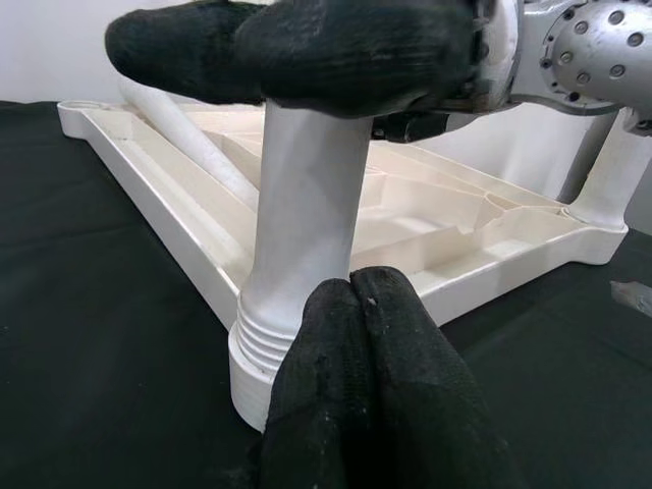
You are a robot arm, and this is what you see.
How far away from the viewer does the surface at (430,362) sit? Close to 62 millimeters.
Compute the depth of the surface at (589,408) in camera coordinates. That's 221 millimeters.
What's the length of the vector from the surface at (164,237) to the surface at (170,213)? Roughly 34 millimeters.
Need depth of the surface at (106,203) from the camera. 347 millimeters or so.
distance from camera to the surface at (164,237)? Looks like 281 millimeters.
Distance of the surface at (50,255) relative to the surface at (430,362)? Around 293 millimeters, point to point.
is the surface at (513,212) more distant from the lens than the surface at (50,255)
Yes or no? Yes
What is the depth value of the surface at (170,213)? It's about 255 millimeters away.
